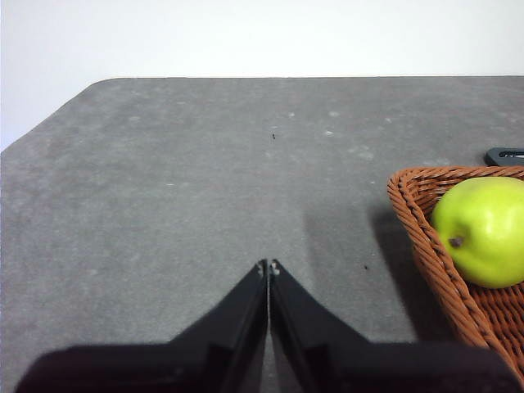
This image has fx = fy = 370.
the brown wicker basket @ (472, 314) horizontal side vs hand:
right
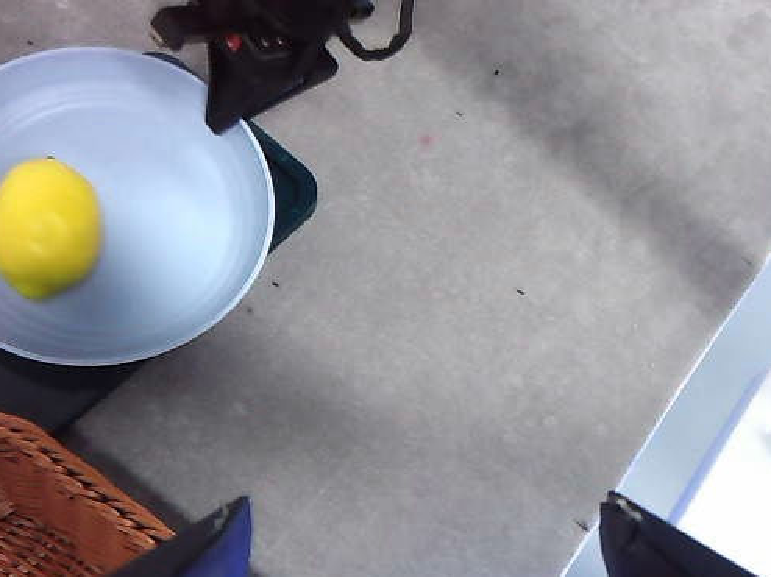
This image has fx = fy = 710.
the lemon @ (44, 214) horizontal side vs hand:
left
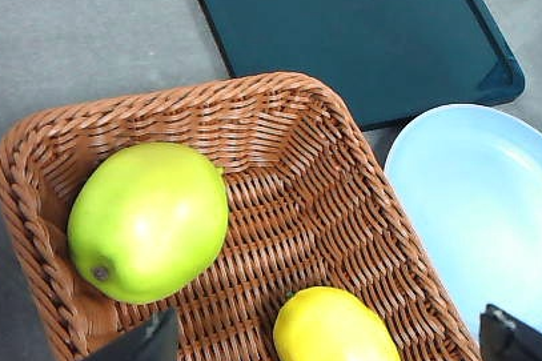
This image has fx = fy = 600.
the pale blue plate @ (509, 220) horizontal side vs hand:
right
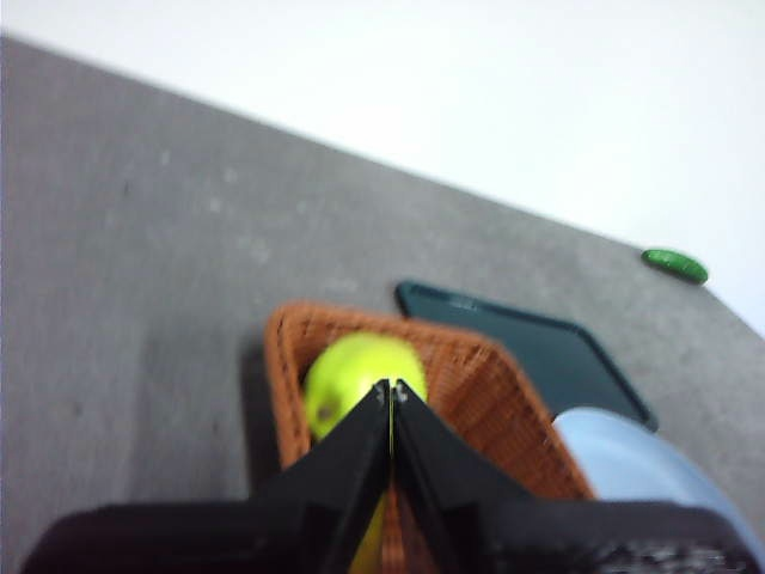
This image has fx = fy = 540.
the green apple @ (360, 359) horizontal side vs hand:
left
